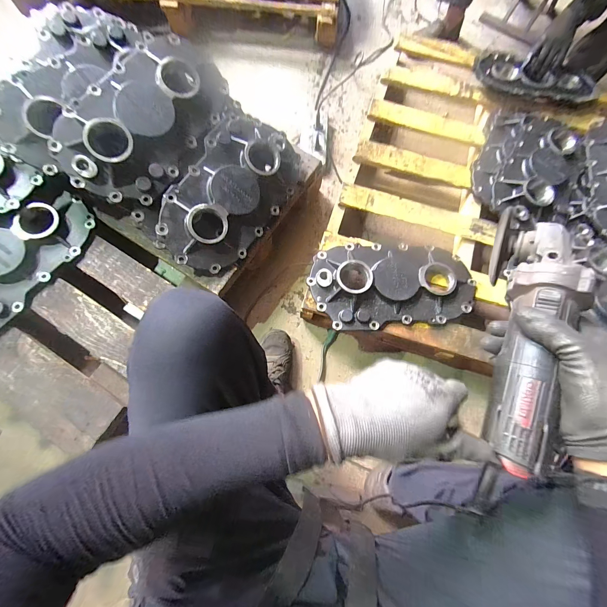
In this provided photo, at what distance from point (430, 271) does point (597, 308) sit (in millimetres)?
339

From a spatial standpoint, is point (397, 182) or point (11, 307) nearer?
point (11, 307)

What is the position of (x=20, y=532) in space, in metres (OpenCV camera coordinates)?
(-0.174, 0.141, 0.181)

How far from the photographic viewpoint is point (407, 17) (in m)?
1.192

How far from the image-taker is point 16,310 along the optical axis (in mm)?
656

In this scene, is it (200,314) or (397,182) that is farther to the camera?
(397,182)

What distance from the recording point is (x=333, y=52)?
111.8 centimetres

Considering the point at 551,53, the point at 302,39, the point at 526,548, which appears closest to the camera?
the point at 526,548

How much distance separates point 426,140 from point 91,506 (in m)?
1.200

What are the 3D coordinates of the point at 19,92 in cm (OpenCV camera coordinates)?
(-56.0, -41.5, 58.0)

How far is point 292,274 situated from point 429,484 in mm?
592

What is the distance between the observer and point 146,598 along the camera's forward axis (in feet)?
1.000

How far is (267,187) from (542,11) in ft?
4.583

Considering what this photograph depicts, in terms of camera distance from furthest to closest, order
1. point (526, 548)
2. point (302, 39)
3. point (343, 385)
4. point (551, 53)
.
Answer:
1. point (302, 39)
2. point (551, 53)
3. point (526, 548)
4. point (343, 385)

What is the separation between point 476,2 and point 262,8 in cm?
97.3

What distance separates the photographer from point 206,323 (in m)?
0.312

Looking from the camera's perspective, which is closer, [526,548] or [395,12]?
[526,548]

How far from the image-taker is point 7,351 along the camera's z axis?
2.092 feet

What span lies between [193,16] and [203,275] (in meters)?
1.020

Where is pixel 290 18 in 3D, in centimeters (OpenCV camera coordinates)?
(-5.1, -109.8, 113.3)

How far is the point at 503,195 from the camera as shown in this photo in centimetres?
79.4

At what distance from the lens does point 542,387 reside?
284 mm

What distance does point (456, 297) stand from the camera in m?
0.724
